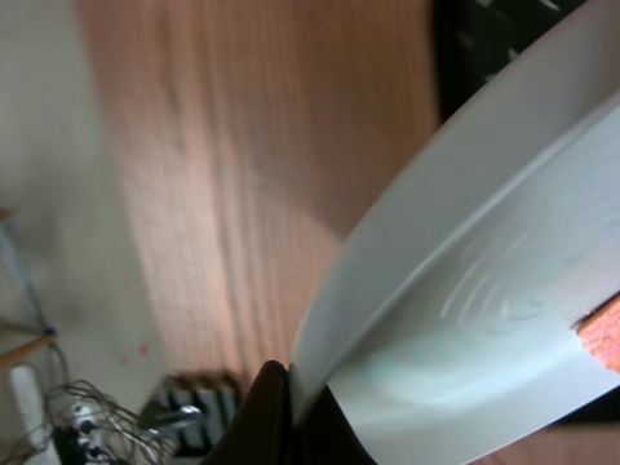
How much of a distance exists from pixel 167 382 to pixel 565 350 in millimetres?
281

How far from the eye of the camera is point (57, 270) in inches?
49.07

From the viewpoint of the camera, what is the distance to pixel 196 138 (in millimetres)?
281

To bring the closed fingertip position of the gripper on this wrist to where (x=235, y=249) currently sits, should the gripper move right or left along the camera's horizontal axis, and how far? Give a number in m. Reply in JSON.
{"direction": "left", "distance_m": 0.048}

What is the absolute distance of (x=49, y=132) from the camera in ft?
3.715

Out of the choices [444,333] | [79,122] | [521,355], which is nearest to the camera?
[444,333]

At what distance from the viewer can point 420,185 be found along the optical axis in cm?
6.6

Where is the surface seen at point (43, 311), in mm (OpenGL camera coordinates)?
(-852, -254, -1291)

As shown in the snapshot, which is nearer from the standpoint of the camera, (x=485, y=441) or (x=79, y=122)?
(x=485, y=441)

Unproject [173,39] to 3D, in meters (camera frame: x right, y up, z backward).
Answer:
(-0.088, 0.125, -0.266)

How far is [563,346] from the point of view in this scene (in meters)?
0.167

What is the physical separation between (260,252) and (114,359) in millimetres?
1231

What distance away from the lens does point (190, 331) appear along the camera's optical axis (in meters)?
0.319

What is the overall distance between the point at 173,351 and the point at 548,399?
257 mm

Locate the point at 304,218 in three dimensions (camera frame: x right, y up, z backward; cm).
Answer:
(-0.4, 0.9, -28.6)

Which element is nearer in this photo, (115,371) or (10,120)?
(10,120)

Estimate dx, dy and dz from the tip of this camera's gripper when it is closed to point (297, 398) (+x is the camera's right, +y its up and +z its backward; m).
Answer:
(0.003, 0.004, 0.021)

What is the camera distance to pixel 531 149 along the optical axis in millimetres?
54

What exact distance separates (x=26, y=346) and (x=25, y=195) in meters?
0.509

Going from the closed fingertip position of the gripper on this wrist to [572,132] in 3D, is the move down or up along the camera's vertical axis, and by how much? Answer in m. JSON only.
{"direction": "up", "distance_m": 0.046}

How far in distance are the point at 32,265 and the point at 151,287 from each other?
1.199m

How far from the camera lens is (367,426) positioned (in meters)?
0.141

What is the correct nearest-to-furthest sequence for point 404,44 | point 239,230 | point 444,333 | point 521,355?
point 444,333
point 521,355
point 404,44
point 239,230

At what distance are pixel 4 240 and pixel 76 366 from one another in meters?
0.458

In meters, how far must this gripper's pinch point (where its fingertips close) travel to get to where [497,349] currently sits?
0.088

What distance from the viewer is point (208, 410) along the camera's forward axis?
0.312 meters

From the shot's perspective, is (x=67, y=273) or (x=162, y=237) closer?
(x=162, y=237)
